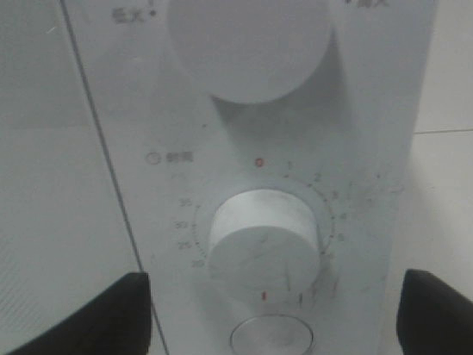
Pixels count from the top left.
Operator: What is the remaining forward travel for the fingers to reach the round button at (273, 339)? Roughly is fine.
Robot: 5 centimetres
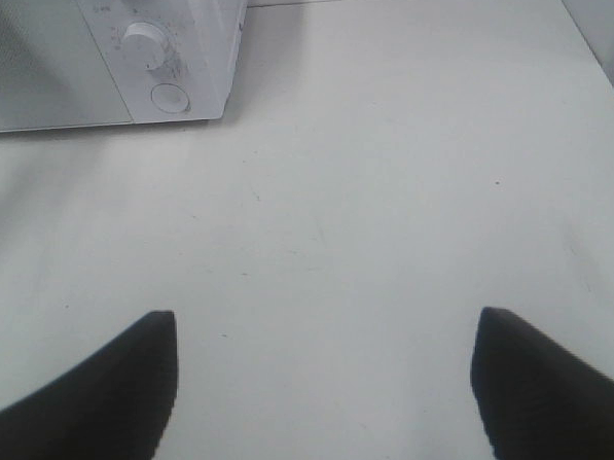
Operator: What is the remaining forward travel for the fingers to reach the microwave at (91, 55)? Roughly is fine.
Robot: 39 centimetres
